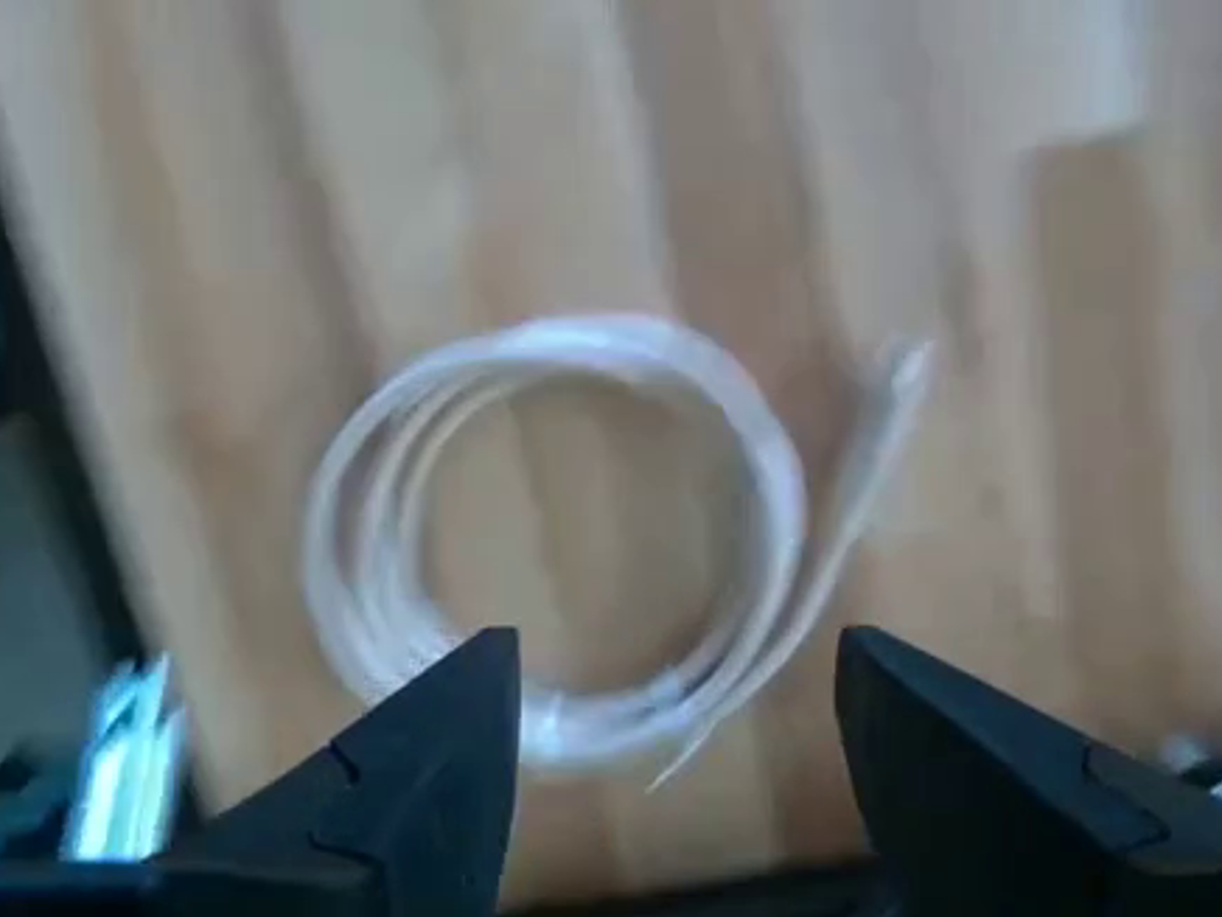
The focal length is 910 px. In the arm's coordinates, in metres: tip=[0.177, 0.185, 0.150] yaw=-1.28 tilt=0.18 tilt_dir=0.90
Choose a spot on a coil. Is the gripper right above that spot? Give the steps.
Coil: pixel (564, 534)
Spot straight below the gripper: (700, 453)
Gap right in the picture ≈ -0.041 m
Gap up in the picture ≈ -0.025 m
Picture right, in the arm's axes = (cos(yaw), sin(yaw)) = (cos(-1.28), sin(-1.28)) = (0.287, -0.958)
Picture up, in the arm's axes = (-sin(yaw), cos(yaw)) = (0.958, 0.287)
Move = gap right · picture right + gap up · picture up = -0.041 · (0.287, -0.958) + (-0.025) · (0.958, 0.287) = (-0.036, 0.032) m
New position = tip + move = (0.177, 0.185) + (-0.036, 0.032) = (0.141, 0.217) m
Distance to move = √((-0.036)² + 0.032²) = 0.048 m
Lined up (within 0.02 m)? 0.048 ≥ 0.02, so no
